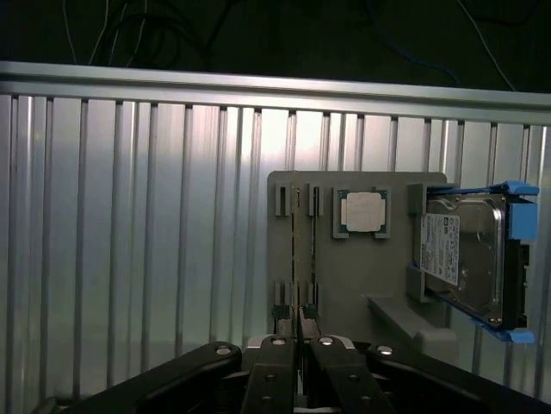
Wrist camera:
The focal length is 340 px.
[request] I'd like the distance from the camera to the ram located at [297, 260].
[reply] Somewhere near 0.385 metres.
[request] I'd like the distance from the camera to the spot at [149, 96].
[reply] Somewhere near 0.389 metres.
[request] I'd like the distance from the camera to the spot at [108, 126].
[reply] Somewhere near 0.390 metres.
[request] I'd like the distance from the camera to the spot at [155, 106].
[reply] Somewhere near 0.394 metres.
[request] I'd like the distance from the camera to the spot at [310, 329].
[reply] Somewhere near 0.126 metres.
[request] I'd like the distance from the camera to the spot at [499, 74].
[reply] Somewhere near 1.251 metres.
